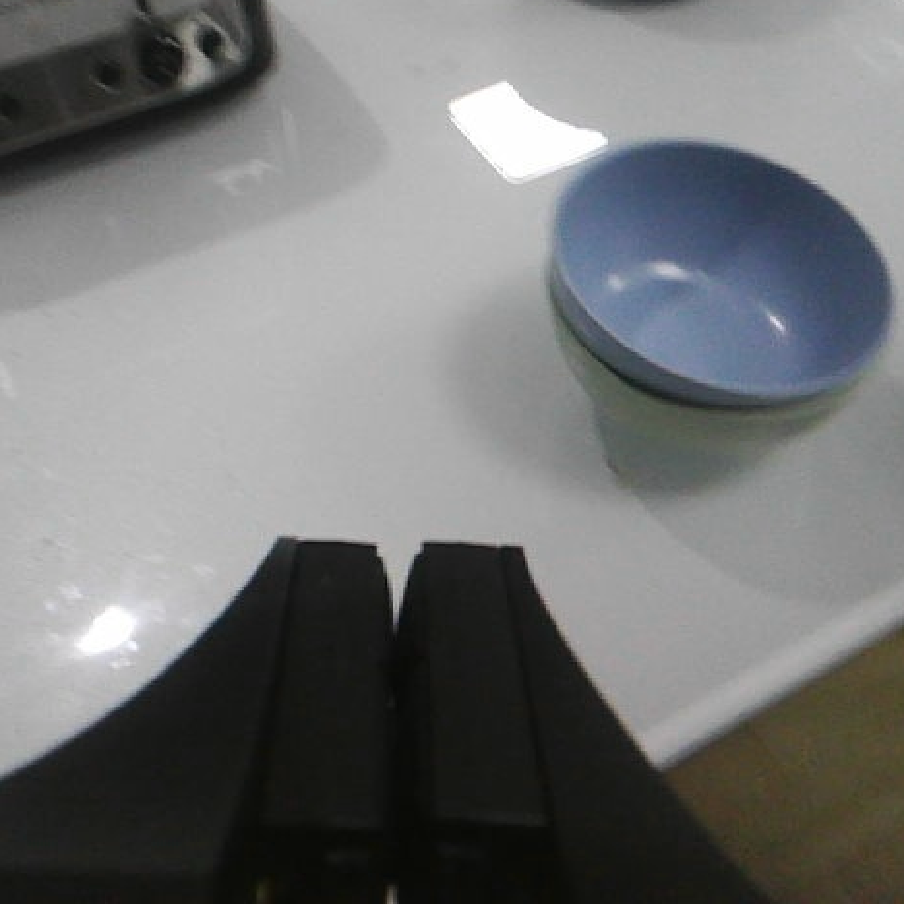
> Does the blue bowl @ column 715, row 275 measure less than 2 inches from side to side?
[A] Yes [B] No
B
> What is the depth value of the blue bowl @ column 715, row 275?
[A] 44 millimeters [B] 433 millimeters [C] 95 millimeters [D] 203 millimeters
B
